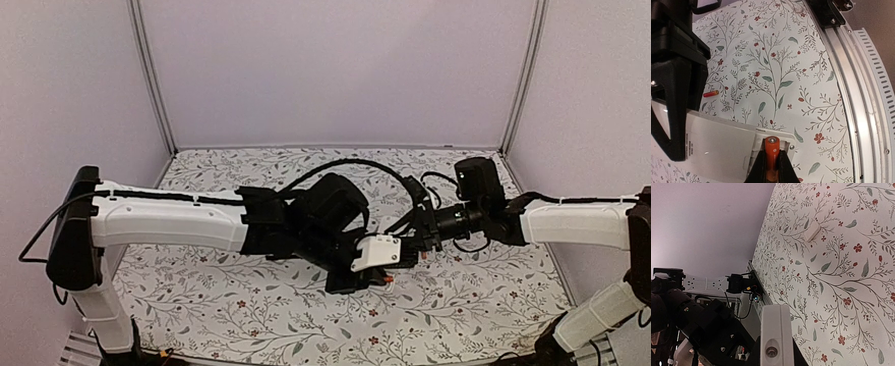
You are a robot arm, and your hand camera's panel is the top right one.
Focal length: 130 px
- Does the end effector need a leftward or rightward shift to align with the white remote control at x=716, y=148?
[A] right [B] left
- B
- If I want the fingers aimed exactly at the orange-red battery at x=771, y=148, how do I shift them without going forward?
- 0.0 cm left / 1.7 cm up.
